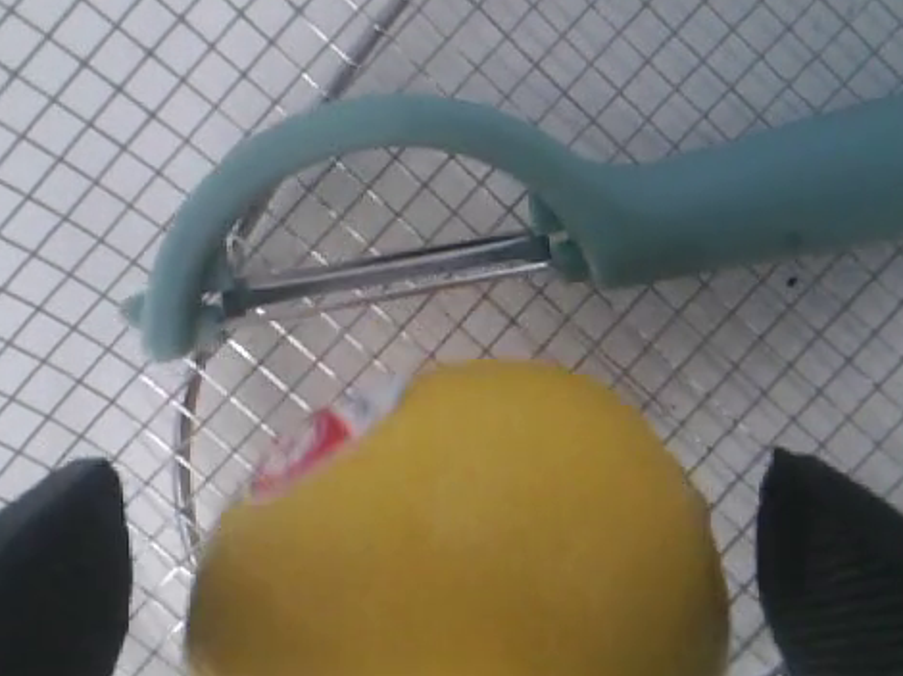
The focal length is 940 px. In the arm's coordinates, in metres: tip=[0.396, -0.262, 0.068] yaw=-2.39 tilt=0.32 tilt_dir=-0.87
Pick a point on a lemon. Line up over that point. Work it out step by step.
Lemon: at (488, 592)
Where the gripper would land: (447, 522)
Offset right in the picture ≈ 0.004 m
Offset up in the picture ≈ 0.000 m
Picture right, in the arm's axes = (cos(yaw), sin(yaw)) = (cos(-2.39), sin(-2.39)) = (-0.731, -0.683)
Picture up, in the arm's axes = (-sin(yaw), cos(yaw)) = (0.683, -0.731)
Move = offset right × picture right + offset up × picture up = 0.004 × (-0.731, -0.683) + 0.000 × (0.683, -0.731) = (-0.003, -0.003) m
New position = tip + move = (0.396, -0.262) + (-0.003, -0.003) = (0.393, -0.265) m
Distance to move = √((-0.003)² + (-0.003)²) = 0.004 m
Lined up before the move (within 0.02 m)? 0.004 < 0.02, so yes
